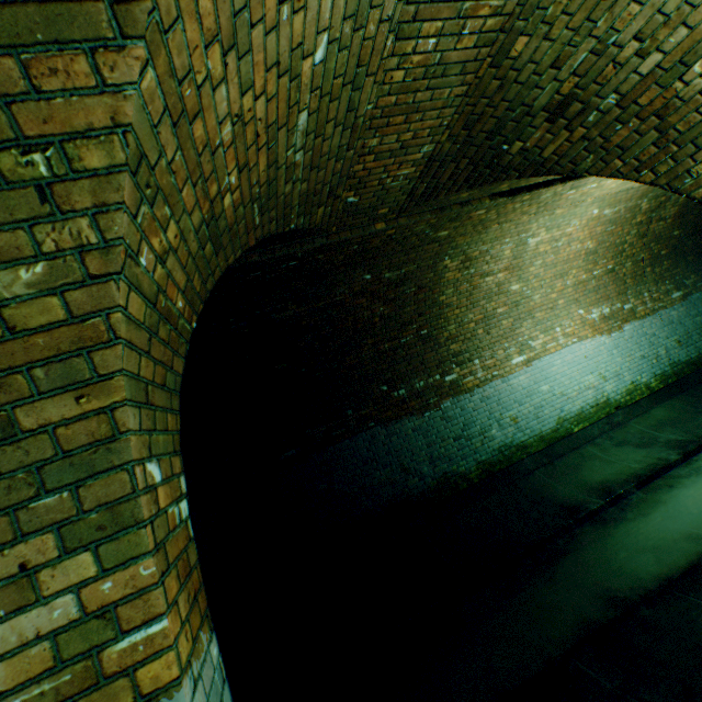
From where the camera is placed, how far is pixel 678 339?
8414 mm

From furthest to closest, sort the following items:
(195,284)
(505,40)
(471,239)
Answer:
(471,239) → (505,40) → (195,284)

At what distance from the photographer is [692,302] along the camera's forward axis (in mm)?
8758

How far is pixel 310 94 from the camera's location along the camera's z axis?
6.64ft

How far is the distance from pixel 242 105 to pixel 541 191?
4.80 m

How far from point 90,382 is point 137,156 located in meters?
0.69

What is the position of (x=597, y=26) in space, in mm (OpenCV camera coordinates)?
(1629, -2144, 2322)

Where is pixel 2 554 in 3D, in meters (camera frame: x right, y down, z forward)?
(-0.98, 0.57, 0.99)

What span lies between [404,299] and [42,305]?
18.5 ft

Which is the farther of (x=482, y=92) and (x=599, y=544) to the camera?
(x=599, y=544)

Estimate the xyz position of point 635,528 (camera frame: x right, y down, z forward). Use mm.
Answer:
(3839, 2389, 4734)

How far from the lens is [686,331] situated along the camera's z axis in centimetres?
852

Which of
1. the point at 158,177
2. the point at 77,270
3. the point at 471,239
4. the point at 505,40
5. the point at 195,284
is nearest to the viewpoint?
the point at 77,270

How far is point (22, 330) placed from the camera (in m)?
1.00

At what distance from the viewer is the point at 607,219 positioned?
731 cm

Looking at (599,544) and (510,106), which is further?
(599,544)

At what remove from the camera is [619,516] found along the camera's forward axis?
5.14m

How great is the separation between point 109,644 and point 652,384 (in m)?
10.2

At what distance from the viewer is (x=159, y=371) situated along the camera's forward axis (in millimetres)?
1434

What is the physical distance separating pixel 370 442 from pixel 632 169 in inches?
199

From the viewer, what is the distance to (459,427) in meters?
6.76

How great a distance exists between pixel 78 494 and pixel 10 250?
2.35 ft

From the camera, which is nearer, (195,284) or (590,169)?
(195,284)
